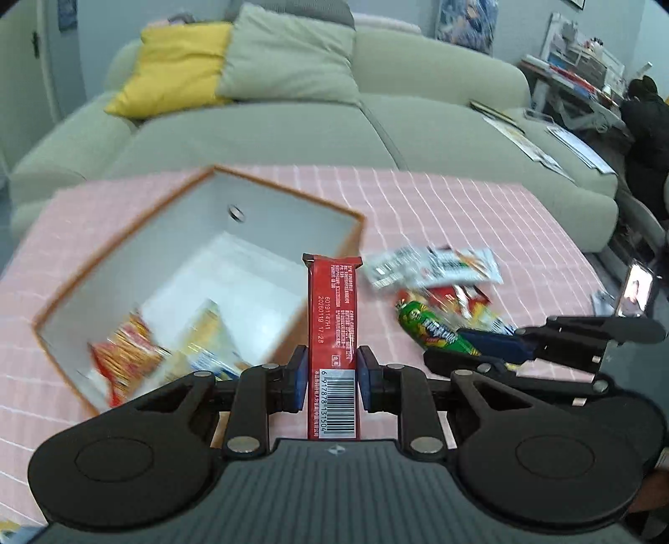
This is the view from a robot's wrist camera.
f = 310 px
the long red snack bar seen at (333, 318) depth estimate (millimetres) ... 154
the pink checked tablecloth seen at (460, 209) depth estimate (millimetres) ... 544
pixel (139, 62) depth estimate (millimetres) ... 706
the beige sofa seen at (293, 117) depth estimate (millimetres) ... 727
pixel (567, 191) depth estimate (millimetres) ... 774
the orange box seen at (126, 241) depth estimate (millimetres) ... 266
